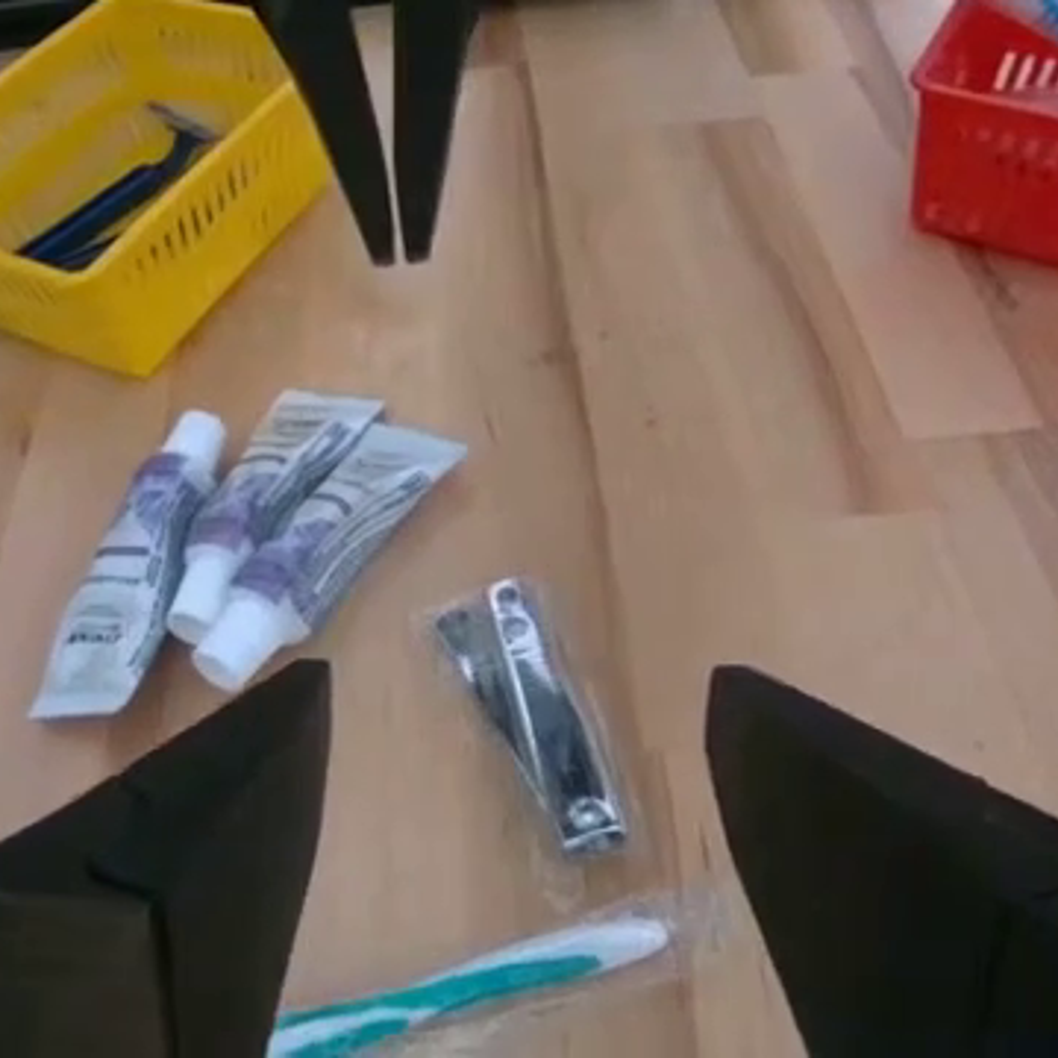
with the wrapped nail clipper at pixel (533, 721) as reference, is the toothbrush at pixel (456, 988) up or down in the image
=> down
Would you say the wrapped nail clipper at pixel (533, 721) is narrower than 10 millimetres? Write 1 for yes and 0 for no.
=> 0
